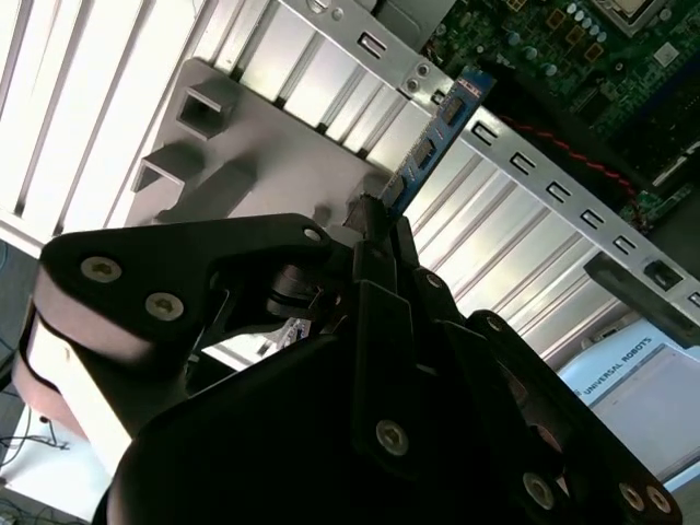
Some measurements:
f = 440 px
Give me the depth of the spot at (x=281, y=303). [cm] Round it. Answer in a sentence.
The z-distance from the camera to the spot at (x=281, y=303) is 11 centimeters.
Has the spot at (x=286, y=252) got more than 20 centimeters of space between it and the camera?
Nope.
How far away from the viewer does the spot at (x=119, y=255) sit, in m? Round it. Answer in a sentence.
Seen from the camera, the spot at (x=119, y=255) lies at a depth of 0.08 meters.
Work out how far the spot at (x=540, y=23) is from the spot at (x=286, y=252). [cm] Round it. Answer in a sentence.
Measured point to point, the spot at (x=540, y=23) and the spot at (x=286, y=252) are 29 centimeters apart.
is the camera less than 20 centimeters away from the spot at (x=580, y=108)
Nope.
